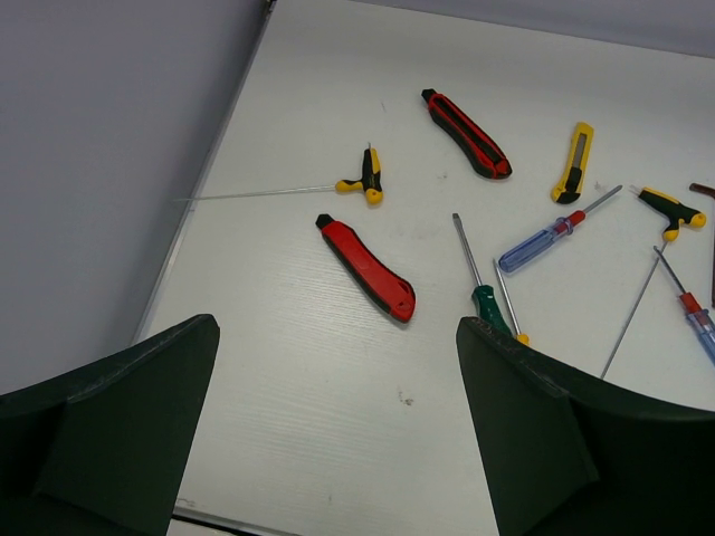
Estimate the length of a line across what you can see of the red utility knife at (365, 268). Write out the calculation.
Actual span ~ 15.4 cm
Opposite edges: (316, 221), (412, 313)
Span in pixels = sqrt((412 - 316)**2 + (313 - 221)**2) = 133 px
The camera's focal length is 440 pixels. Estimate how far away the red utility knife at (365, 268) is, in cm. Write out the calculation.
Distance from the camera = focal length * actual span / span in pixels = 440 * 15.4 / 133 = 50.9 cm
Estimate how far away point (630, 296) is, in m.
0.481
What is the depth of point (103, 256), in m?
0.425
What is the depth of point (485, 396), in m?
0.121
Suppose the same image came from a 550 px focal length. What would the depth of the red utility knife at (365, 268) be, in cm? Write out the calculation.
Distance from the camera = focal length * actual span / span in pixels = 550 * 15.4 / 133 = 63.7 cm
